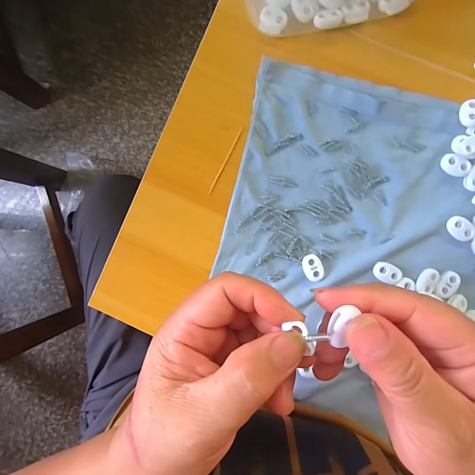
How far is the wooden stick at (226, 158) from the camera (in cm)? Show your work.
Opposite edges: (242, 127), (208, 194)
Actual size ≈ 6.2 cm
Apparent size = sqrt((242 - 208)^2 + (194 - 127)^2) = 75 px
Focal length ≈ 290 px
Distance = focal length * actual size / apparent size = 290 * 6.2 / 75 = 24.0 cm
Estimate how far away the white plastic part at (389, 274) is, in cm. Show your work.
Opposite edges: (373, 267), (401, 278)
Actual size ≈ 2.4 cm
Apparent size = sqrt((401 - 373)^2 + (278 - 267)^2) = 30 px
Distance = focal length * actual size / apparent size = 290 * 2.4 / 30 = 23.2 cm
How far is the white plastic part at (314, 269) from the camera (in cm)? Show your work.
Opposite edges: (313, 253), (313, 282)
Actual size ≈ 2.3 cm
Apparent size = 282 - 253 = 29 px
Distance = focal length * actual size / apparent size = 290 * 2.3 / 29 = 23.0 cm
